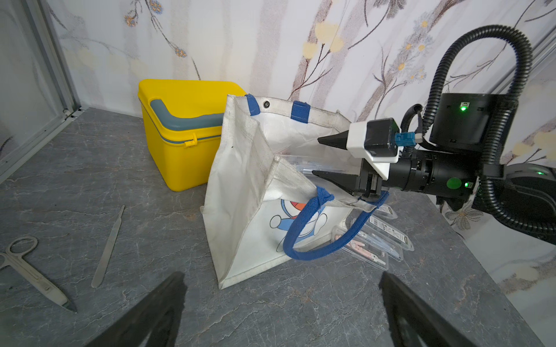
As for pixel <422, 69> and the bag at <241, 195>, the farther away is pixel <422, 69>.
The range from the camera to pixel <95, 168> is 36.3 centimetres.
Between pixel <269, 189> and pixel <223, 183>, the one more in the foreground is pixel <269, 189>.
The distance from the camera to the tabletop at <90, 180> is 34.5 centimetres.
